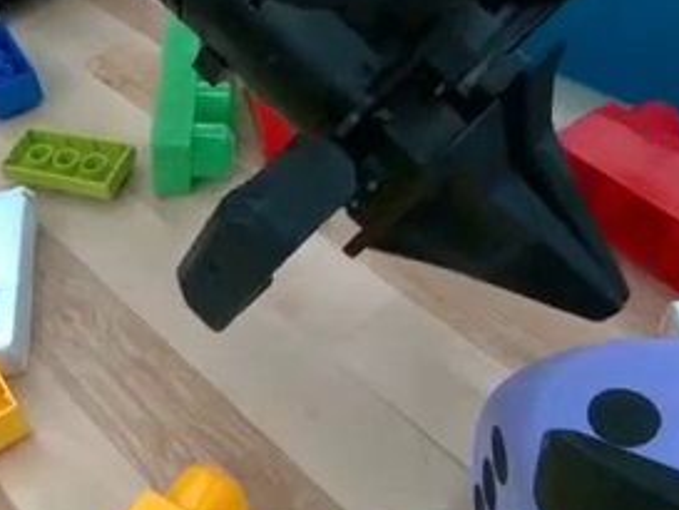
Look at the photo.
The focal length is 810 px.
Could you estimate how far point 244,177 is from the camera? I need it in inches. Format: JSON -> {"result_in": 16.0}
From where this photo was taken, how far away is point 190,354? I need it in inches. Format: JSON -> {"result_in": 13.2}
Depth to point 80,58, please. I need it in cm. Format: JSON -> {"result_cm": 47.9}
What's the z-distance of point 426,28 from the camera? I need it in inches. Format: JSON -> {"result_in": 9.2}
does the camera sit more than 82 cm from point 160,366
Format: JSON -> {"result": false}
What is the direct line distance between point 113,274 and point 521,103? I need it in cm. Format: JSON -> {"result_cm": 19.8}
